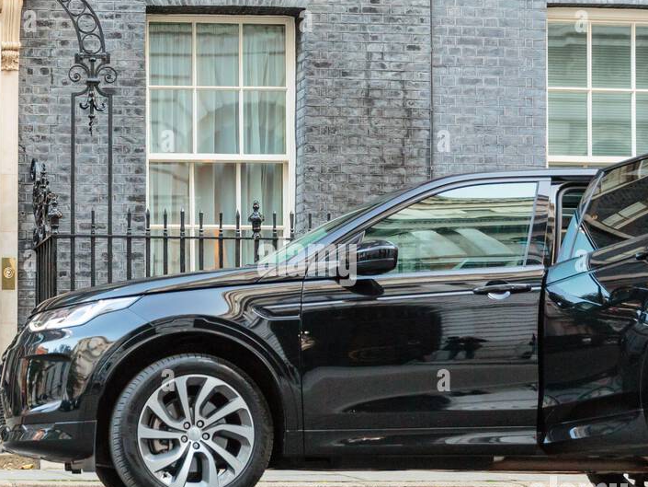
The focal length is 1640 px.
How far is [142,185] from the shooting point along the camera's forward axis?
1329cm

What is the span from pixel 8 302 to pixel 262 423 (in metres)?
5.60

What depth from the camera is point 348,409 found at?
25.9 ft

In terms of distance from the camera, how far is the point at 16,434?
26.2 feet

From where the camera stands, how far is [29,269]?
1306 centimetres

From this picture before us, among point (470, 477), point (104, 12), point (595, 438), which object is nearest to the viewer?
point (595, 438)

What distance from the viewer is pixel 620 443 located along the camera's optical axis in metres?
7.81

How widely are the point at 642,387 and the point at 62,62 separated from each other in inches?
269

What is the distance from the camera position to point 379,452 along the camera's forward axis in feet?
25.8

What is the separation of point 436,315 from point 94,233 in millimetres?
5013

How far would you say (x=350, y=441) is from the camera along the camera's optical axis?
7.87 meters

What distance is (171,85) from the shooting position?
13545 mm

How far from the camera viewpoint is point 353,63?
13.6 metres

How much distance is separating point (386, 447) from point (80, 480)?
2.98 m

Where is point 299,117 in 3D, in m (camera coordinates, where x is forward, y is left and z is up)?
(13.65, 0.21, 1.04)

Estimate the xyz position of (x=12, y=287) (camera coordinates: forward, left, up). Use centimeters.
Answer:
(1296, 246, -35)

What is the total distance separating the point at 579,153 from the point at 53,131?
4403 millimetres

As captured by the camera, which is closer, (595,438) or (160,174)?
(595,438)

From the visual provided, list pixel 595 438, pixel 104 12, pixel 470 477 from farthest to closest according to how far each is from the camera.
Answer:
pixel 104 12
pixel 470 477
pixel 595 438

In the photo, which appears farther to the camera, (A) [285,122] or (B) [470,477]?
(A) [285,122]

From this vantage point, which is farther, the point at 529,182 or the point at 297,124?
the point at 297,124

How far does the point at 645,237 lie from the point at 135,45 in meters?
6.33

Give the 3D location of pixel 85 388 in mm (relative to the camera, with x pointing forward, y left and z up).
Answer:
(7785, 1136, -685)
